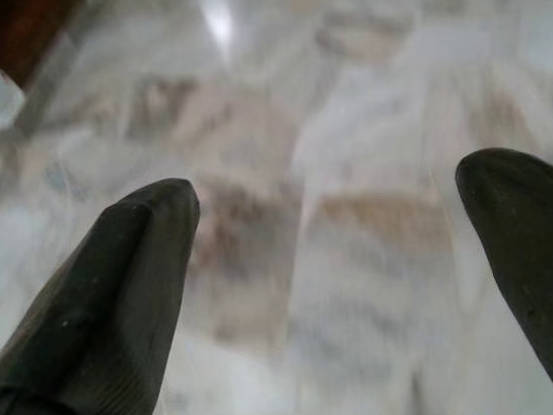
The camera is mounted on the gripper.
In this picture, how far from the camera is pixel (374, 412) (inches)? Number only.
26

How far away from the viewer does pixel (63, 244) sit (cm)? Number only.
104

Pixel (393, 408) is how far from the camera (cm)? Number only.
67

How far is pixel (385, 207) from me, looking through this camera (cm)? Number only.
87

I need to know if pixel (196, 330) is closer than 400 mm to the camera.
no

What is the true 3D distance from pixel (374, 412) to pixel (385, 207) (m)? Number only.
0.40

